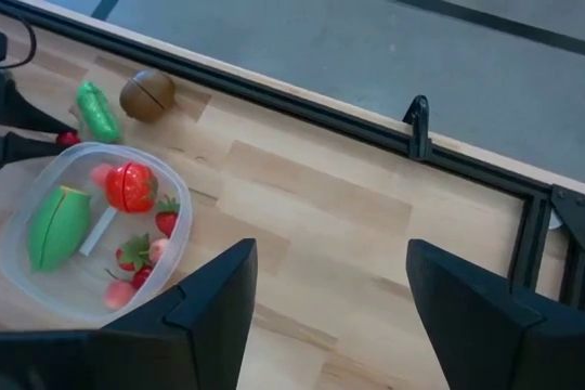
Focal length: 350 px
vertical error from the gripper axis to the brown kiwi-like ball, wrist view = Up by 20 mm
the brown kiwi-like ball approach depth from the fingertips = 317 mm
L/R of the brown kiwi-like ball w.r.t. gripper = Left
